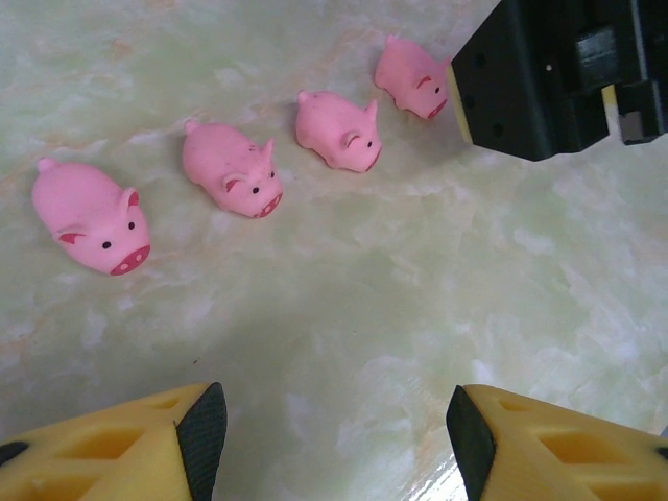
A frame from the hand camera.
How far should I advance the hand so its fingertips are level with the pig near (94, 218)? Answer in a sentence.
The fingertips would come level with the pig near (94, 218) after a forward move of 0.065 m.

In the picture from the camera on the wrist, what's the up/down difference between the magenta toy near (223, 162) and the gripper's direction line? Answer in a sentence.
To line the gripper up with the magenta toy near (223, 162) in its own frame, it must move 0.021 m up.

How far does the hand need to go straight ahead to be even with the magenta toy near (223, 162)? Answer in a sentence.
The fingertips would come level with the magenta toy near (223, 162) after a forward move of 0.099 m.

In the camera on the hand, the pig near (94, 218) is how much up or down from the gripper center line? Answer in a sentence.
In the gripper's frame, the pig near (94, 218)'s up/down displacement from the approach line is 0.010 m up.

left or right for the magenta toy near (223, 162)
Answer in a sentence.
To center on the magenta toy near (223, 162), the arm must translate left.

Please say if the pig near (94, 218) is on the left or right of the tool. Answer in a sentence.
To center on the pig near (94, 218), the arm must translate left.

